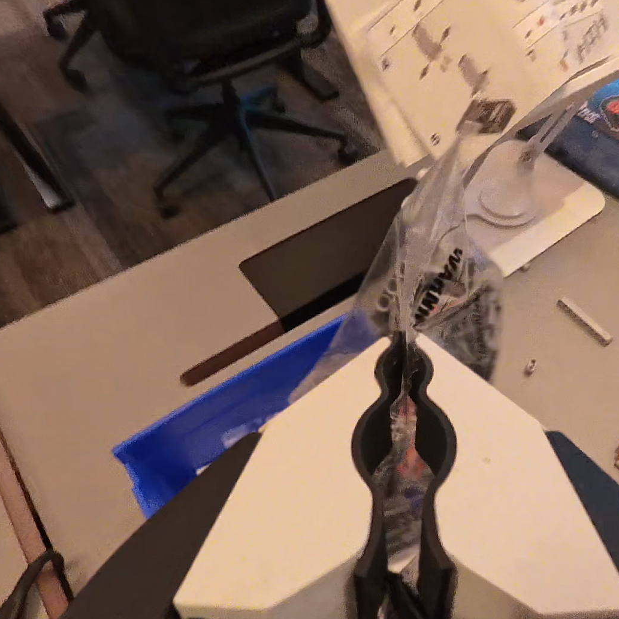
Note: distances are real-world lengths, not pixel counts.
Input: Kindly provide the distance between the spot at pixel column 199, row 513 and the spot at pixel column 582, row 124. Reply in plain English.
Output: Just about 0.682 m.
Input: Give the depth of the spot at pixel column 199, row 513 relative to the camera. Reply in plain English.
Output: About 0.078 m.
Input: Next: depth of the spot at pixel column 44, row 66 minus depth of the spot at pixel column 582, row 124. Reply in plain English.
Output: The gap is 1.803 m.
Input: If you measured straight from the spot at pixel column 74, row 573 to the spot at pixel column 613, row 123 with a ruler, what would you get? Reply in plain English.
Output: Roughly 0.738 m in a straight line.
Input: Range to the spot at pixel column 356, row 280? Reply in plain English.
Output: It's roughly 0.562 m from the lens.
Input: Depth estimate for the spot at pixel column 613, row 123, please. Reply in plain English.
Output: Roughly 0.578 m from the viewpoint.
Input: Which sits further from the lens, the spot at pixel column 74, row 573 or the spot at pixel column 484, row 416? Reply in plain English.
Output: the spot at pixel column 74, row 573
Input: Tell me the distance between the spot at pixel column 484, row 416 and the spot at pixel column 44, row 66. Reply in plain English.
Output: I get 2.696 m.
